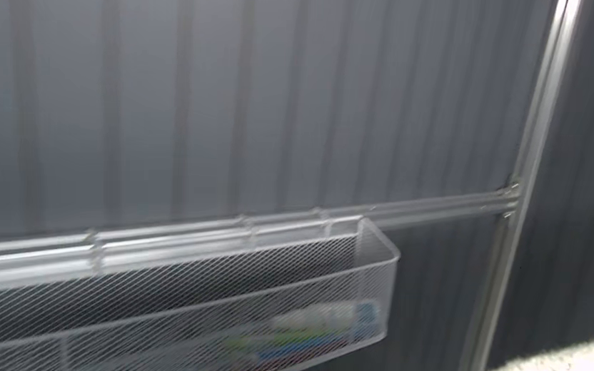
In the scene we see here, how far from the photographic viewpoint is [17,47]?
1.485ft

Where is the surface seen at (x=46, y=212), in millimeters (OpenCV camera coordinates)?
(-202, 25, 500)

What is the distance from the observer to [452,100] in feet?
2.277

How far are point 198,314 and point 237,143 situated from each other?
0.177 meters

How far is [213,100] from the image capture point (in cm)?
53.2

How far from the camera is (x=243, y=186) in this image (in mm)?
580

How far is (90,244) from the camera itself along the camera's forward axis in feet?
1.681

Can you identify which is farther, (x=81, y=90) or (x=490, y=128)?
(x=490, y=128)

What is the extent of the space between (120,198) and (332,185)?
0.234 m

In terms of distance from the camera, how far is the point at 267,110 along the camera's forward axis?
1.841 ft

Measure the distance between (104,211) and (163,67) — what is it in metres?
0.137

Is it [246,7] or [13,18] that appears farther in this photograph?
[246,7]

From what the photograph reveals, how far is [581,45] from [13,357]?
2.644 ft

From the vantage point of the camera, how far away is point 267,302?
502 mm

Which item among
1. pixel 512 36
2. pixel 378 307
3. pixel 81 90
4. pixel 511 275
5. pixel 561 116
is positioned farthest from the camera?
pixel 511 275

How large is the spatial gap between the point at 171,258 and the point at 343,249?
0.698ft

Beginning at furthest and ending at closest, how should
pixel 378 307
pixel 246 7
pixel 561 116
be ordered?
pixel 561 116
pixel 378 307
pixel 246 7

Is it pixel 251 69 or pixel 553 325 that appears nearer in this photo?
pixel 251 69

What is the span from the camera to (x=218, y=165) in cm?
55.8

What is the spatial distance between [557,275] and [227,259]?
22.90 inches

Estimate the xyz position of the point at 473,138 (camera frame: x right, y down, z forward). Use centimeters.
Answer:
(28.7, -7.3, 74.4)

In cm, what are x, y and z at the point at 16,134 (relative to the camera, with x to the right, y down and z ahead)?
(-20.7, -3.5, 47.1)

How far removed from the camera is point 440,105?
0.685 meters
